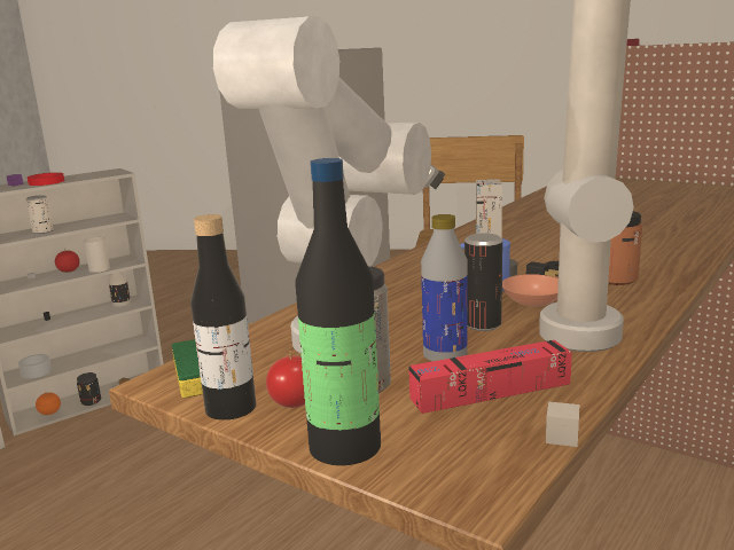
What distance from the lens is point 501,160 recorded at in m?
2.888

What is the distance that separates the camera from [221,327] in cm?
77.1

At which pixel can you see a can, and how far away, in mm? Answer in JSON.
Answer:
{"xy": [484, 281], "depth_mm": 986}

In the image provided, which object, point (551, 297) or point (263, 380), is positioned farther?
point (551, 297)

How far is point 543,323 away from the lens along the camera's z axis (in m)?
0.965

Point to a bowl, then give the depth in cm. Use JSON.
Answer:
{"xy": [531, 287], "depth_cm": 114.9}

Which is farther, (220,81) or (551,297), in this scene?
(551,297)

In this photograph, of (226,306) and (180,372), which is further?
(180,372)

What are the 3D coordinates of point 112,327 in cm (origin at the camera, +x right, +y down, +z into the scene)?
(-98.4, 20.2, 272.6)

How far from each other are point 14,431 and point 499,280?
6.841ft

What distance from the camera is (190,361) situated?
892 millimetres

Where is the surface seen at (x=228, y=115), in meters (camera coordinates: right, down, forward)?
(-0.390, -0.451, 1.985)

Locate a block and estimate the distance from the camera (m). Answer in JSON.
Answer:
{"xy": [562, 424], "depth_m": 0.717}

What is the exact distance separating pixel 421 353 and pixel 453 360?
0.423 feet

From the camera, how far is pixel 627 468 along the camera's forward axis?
209.0 centimetres

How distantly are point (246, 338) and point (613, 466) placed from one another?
1.644 m

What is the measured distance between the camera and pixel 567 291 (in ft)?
3.084

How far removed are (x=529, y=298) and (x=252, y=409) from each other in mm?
468

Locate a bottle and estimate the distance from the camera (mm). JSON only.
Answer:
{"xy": [220, 327], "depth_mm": 771}

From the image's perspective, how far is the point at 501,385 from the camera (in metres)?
0.819

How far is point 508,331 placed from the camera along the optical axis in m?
1.008
